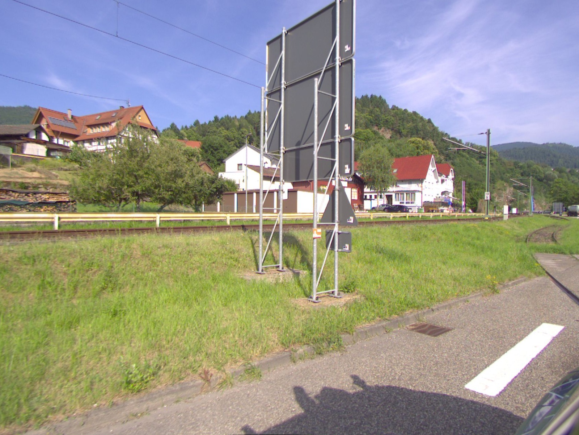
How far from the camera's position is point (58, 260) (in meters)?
5.12

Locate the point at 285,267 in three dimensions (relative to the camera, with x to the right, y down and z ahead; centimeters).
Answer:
(-9, 97, 730)

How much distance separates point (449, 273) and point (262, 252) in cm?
404

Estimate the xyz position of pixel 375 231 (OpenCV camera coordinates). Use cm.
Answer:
(303, 47, 1289)

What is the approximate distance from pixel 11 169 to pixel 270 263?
38479 millimetres

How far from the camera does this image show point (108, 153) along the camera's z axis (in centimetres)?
2377

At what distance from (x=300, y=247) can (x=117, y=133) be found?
19437mm

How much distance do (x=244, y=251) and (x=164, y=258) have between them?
1790mm

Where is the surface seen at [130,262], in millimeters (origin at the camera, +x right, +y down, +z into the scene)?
(-2519, 696, 5583)

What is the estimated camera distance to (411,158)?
254 feet

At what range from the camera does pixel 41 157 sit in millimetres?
39731

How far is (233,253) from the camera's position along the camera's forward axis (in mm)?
7111

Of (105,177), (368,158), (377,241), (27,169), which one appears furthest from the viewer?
(368,158)

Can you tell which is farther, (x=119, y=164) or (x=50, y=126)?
(x=50, y=126)

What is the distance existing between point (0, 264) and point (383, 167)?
189ft

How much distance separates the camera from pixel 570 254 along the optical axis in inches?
593

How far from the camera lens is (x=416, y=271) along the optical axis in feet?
25.1

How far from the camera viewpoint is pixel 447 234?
15024 millimetres

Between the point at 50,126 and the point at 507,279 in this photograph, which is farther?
the point at 50,126

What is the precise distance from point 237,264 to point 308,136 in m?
2.64

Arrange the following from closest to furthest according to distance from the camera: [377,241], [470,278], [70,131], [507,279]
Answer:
[470,278], [507,279], [377,241], [70,131]

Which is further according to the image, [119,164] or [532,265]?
[119,164]

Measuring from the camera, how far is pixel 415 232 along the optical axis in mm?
13954
